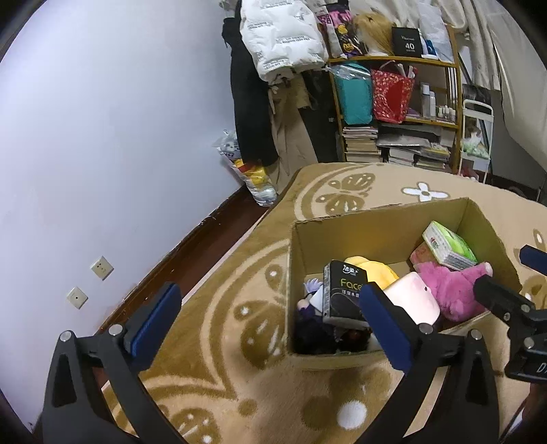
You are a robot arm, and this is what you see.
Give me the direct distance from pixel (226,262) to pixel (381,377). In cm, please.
Around 32.4 centimetres.
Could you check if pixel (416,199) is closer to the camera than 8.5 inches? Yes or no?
no
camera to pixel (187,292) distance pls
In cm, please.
About 94.1 centimetres from the camera.
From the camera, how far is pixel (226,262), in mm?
It's about 390 millimetres away.
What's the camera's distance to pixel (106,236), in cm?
73.3 centimetres, roughly.
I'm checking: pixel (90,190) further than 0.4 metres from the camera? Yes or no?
yes
